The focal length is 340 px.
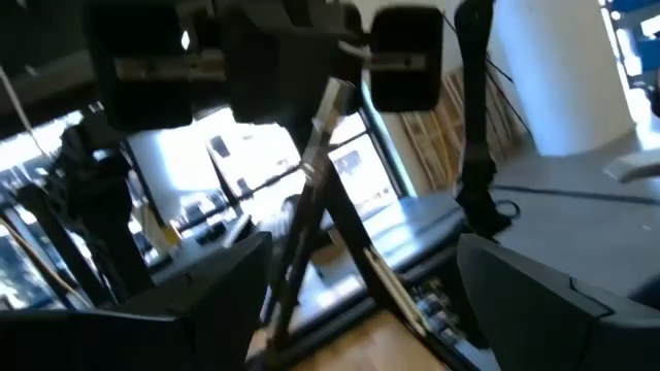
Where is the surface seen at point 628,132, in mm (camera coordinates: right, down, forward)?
(2532, -483, 2832)

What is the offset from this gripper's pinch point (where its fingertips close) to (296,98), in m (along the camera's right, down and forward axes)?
(-0.026, -0.058, 0.033)

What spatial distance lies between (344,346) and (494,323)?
502mm

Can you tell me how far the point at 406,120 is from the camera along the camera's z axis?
3419 millimetres

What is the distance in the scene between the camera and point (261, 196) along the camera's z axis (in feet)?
10.243

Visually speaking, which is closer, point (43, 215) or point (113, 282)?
point (113, 282)

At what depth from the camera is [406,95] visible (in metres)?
0.215

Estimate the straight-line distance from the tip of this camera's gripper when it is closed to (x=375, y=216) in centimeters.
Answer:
356.9

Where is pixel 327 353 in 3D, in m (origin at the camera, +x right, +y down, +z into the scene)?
(-0.009, 0.268, 0.539)

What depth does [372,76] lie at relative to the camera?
21.0cm

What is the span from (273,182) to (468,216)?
8.573ft

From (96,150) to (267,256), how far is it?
0.381 meters

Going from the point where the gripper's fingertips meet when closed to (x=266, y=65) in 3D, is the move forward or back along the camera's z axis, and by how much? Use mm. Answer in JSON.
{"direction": "forward", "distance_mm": 53}

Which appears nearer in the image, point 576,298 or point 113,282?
point 576,298

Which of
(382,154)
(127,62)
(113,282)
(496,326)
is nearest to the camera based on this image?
(496,326)

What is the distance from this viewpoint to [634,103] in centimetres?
295.7

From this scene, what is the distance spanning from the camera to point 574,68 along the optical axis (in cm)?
272.9

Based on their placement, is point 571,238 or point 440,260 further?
point 571,238

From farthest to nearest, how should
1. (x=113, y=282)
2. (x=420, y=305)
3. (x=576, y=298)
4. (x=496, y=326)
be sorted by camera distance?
1. (x=420, y=305)
2. (x=113, y=282)
3. (x=496, y=326)
4. (x=576, y=298)

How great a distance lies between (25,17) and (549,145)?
4470mm

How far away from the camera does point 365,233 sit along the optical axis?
0.552 m

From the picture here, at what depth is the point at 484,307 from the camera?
0.091 meters

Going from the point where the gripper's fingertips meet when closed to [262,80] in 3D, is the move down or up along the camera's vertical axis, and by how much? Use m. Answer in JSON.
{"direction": "up", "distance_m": 0.072}

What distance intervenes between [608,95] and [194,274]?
11.996ft

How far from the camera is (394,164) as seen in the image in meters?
3.592

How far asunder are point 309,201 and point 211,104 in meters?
0.338

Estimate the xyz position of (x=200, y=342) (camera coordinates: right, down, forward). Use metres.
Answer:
(-0.025, 0.029, 0.063)
